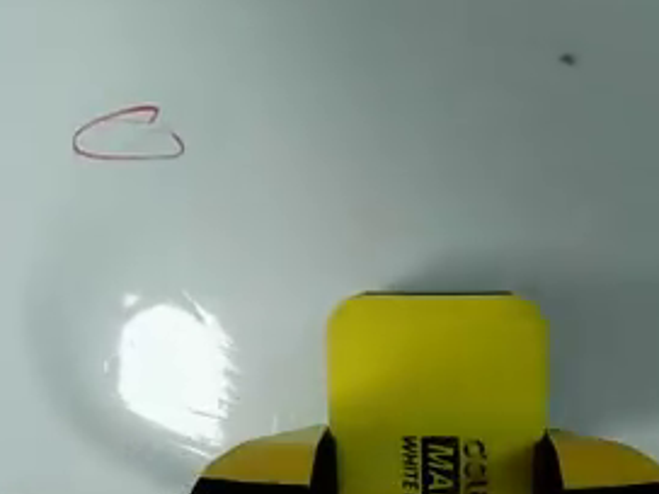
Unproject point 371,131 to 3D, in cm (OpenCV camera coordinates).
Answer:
(1.2, -3.4, 14.8)

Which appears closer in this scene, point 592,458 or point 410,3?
point 592,458

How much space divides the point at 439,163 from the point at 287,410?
86 millimetres

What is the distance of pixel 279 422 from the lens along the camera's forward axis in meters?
0.15

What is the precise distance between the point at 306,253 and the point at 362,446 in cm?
6.6

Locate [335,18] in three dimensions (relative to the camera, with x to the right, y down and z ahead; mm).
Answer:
(0, -73, 153)

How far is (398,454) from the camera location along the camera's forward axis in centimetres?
9.7

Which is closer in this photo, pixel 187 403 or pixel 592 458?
pixel 592 458

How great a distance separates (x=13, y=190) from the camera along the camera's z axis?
7.07 inches

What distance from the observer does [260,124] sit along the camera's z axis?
156 millimetres

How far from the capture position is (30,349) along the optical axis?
0.567ft

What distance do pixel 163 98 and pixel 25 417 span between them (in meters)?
0.14

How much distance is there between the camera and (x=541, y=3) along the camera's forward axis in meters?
0.14

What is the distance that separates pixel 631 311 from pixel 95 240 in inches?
6.88

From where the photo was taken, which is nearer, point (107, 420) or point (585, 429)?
point (585, 429)

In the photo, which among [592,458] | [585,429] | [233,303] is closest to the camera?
[592,458]

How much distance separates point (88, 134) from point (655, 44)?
199mm

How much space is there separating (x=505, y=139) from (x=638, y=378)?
0.08m

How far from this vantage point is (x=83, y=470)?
0.541 ft

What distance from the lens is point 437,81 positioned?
145 millimetres

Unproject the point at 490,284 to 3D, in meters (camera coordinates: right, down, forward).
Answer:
(0.045, 0.011, 0.138)

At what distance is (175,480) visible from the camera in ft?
0.51

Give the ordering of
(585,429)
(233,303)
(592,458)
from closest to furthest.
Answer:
(592,458) → (585,429) → (233,303)
